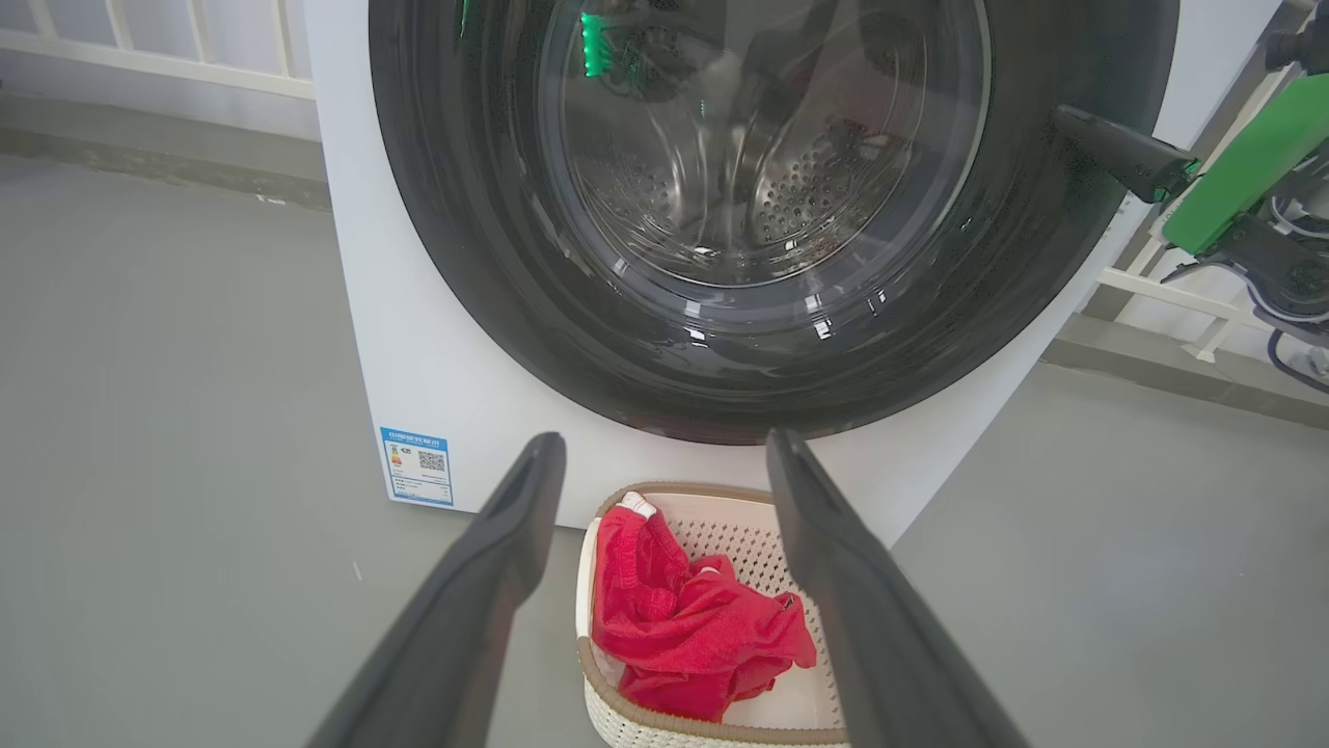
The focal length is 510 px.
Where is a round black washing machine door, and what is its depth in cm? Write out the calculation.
Pixel: (499, 258)
Edge pixels: (413, 222), (1107, 222)
Apparent size = 1107 - 413 = 694 px
Physical size ≈ 48.0 cm
Distance = focal length · physical size / apparent size = 510 · 48.0 / 694 = 35.3 cm
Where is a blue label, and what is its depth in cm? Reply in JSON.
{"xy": [416, 465], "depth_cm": 55.5}
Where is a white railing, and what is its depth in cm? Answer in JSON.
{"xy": [157, 63], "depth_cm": 104.4}
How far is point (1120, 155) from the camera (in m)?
0.269
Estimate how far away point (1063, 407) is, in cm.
120.3
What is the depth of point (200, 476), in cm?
59.3
